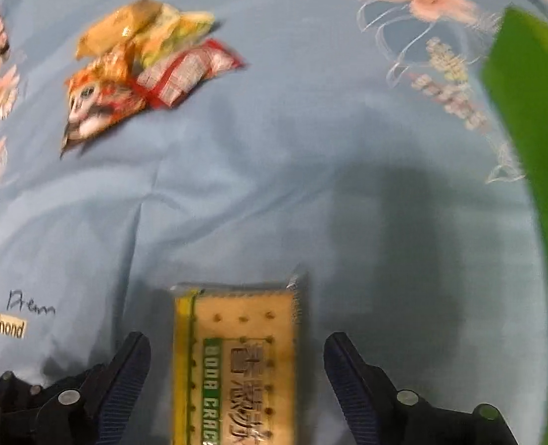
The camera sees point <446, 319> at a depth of 12.0 centimeters.
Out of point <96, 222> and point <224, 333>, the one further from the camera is point <96, 222>.
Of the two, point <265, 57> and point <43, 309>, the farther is point <265, 57>.
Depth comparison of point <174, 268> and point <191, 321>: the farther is point <174, 268>.
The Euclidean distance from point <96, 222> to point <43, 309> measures 7.2 centimeters.
